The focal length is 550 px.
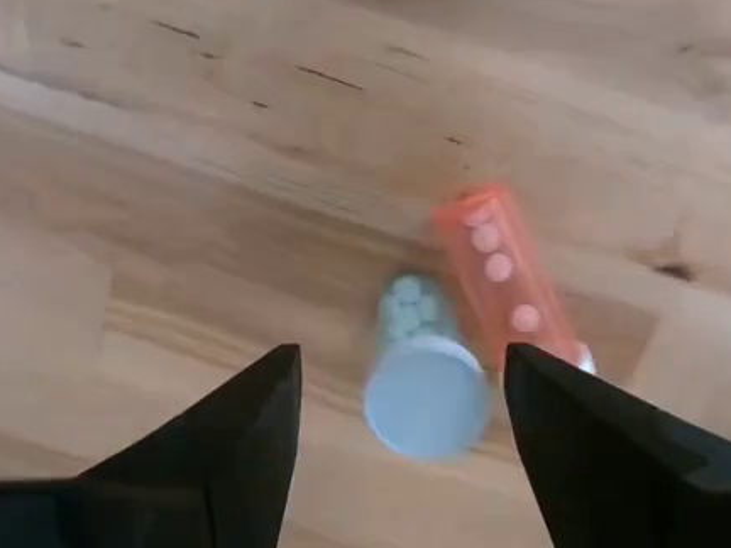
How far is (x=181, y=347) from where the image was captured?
183 millimetres

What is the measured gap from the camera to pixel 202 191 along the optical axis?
169 mm

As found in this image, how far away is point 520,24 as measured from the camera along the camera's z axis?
0.152 meters

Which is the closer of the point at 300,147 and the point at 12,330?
the point at 300,147

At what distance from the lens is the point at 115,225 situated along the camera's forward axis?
0.173m

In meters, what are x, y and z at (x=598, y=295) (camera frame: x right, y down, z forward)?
(0.073, 0.007, 0.172)

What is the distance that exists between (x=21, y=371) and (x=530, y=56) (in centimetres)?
19.5

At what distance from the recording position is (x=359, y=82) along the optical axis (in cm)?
15.8

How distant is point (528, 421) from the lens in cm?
9.4

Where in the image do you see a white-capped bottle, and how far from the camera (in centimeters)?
[423,381], 10.9 centimeters

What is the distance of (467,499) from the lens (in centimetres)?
19.4

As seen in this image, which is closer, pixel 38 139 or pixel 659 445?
pixel 659 445

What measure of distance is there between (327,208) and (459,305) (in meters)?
0.052

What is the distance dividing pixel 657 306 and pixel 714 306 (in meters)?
0.018

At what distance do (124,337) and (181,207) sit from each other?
5.0 cm

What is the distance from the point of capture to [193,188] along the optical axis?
0.169 meters

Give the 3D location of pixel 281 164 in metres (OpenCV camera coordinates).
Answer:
(-0.025, -0.033, 0.165)

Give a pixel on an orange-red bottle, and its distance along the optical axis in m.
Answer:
(505, 273), 0.171 m

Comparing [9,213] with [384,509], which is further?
[384,509]
